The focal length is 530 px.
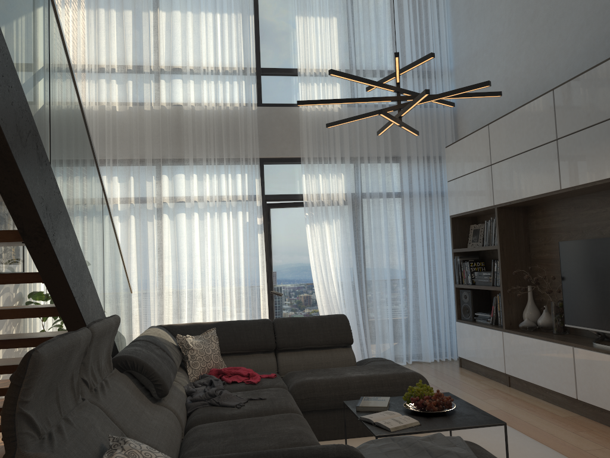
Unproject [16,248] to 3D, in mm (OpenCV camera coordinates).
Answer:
(-2682, 185, 4910)

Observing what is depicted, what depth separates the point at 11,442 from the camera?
58.4 inches

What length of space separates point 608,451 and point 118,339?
3242 millimetres

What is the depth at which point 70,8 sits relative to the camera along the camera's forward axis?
5.84m

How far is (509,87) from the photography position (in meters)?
5.32

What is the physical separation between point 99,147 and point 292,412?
4142 millimetres

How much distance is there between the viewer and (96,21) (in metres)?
5.84

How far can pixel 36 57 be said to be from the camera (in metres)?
2.17

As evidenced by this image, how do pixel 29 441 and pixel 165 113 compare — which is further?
pixel 165 113

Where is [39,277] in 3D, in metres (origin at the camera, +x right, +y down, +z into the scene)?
(-1.21, 0.22, 2.41)

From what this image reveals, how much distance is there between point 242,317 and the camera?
6015mm

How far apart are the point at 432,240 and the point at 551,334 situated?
216 centimetres

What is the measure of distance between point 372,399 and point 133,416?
1.45m

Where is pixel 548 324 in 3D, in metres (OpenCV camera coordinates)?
(2.12, 0.82, 4.58)

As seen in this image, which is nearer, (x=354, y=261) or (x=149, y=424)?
(x=149, y=424)

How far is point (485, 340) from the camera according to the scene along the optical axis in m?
5.25

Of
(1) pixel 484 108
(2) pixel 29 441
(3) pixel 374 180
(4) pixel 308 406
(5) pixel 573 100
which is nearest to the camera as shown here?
(2) pixel 29 441

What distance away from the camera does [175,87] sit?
6.10 meters

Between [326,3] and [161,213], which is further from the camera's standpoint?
[326,3]

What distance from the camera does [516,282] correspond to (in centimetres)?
498

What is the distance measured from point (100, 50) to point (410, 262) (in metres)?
4.30

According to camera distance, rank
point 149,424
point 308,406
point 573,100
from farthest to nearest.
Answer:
point 573,100, point 308,406, point 149,424

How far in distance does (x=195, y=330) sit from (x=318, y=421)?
51.0 inches
